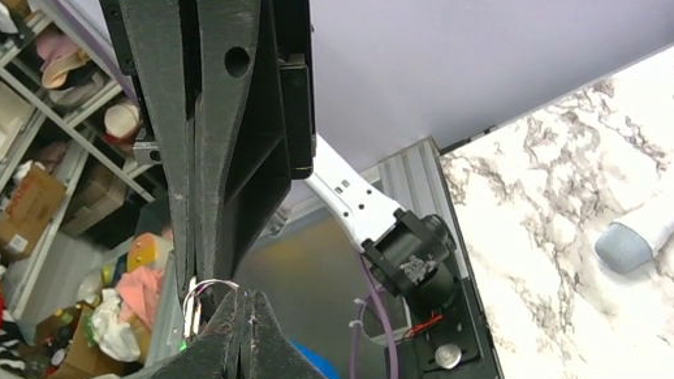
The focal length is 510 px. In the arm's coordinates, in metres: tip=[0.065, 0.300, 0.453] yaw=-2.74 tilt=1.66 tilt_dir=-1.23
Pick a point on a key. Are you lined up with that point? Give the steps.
Key: at (189, 315)
Spot straight below the gripper: below the image
Offset right in the image ≈ -0.019 m
Offset up in the image ≈ 0.001 m
Image right, in the arm's axes = (cos(yaw), sin(yaw)) = (cos(-2.74), sin(-2.74)) = (-0.920, -0.391)
Image up, in the arm's axes = (-sin(yaw), cos(yaw)) = (0.391, -0.920)
Move = offset right * image right + offset up * image up = -0.019 * (-0.920, -0.391) + 0.001 * (0.391, -0.920) = (0.018, 0.007) m
Target = tip + move = (0.065, 0.300) + (0.018, 0.007) = (0.083, 0.307) m
Distance to move = sqrt(0.018^2 + 0.007^2) = 0.019 m
Lined up (within 0.02 m)? 0.019 < 0.02, so yes
